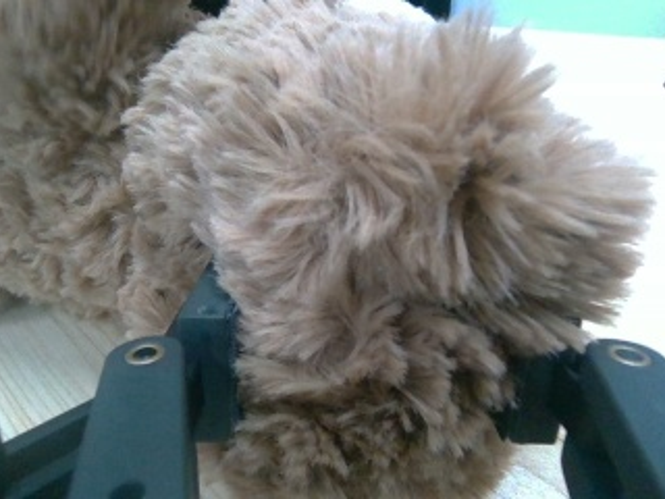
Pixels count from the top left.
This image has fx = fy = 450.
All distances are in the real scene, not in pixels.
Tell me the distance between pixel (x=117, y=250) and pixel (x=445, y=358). Looks like 8.9 cm.
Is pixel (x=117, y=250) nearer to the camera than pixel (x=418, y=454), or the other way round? I'd say pixel (x=418, y=454).
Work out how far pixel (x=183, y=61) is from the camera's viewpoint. Looks like 8.7 cm.
